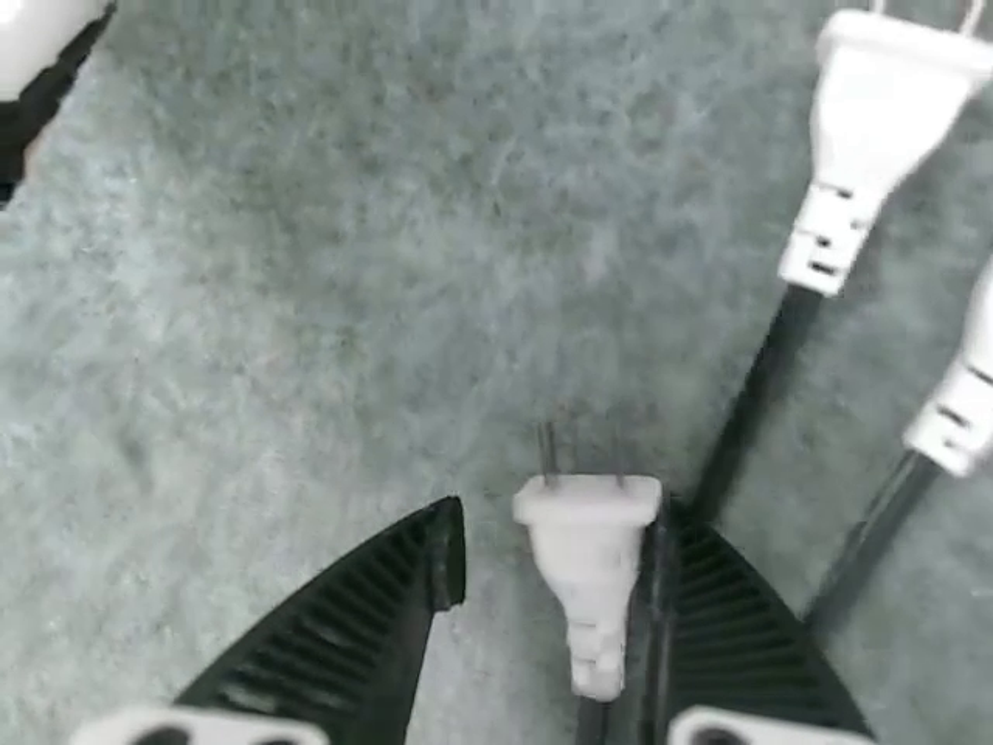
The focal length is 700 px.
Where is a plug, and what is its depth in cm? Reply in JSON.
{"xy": [590, 544], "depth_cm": 12.9}
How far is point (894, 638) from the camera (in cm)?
12.7
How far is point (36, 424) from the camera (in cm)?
16.4
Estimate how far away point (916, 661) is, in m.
0.127
